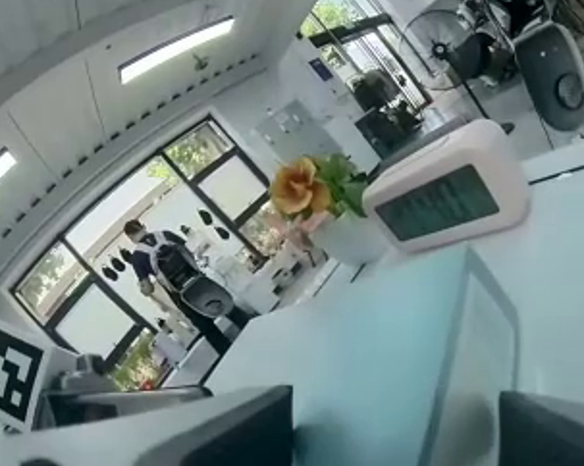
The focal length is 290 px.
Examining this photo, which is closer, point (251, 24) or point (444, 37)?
point (444, 37)

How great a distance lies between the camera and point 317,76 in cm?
499.0

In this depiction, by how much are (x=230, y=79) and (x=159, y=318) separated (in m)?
3.466

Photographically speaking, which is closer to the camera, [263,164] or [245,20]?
[245,20]

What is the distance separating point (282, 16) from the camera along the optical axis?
3.683 m

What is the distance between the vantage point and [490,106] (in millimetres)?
2745

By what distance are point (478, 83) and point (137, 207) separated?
503.9 centimetres

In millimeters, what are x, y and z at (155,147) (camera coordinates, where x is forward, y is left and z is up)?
(4061, 1907, 1158)

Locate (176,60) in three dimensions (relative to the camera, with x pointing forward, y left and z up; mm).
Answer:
(3224, 1416, 1940)

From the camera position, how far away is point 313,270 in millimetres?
3695

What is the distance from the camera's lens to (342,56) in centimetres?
541.2

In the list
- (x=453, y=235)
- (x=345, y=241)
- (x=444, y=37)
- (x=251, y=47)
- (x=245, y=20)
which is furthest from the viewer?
(x=251, y=47)

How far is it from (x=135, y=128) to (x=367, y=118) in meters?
3.528

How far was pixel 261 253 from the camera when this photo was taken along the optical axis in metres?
4.444

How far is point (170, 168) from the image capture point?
4182 millimetres

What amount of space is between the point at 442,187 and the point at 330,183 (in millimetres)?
133

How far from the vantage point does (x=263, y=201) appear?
459.1 centimetres

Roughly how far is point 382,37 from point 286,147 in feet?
14.307

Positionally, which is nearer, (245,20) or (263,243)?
(245,20)

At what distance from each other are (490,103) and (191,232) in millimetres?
3936

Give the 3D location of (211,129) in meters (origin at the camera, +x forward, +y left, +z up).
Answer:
(4.449, 1.246, 1.519)

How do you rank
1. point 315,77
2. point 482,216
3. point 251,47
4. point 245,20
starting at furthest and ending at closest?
point 315,77
point 251,47
point 245,20
point 482,216

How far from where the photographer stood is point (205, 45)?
10.902 ft
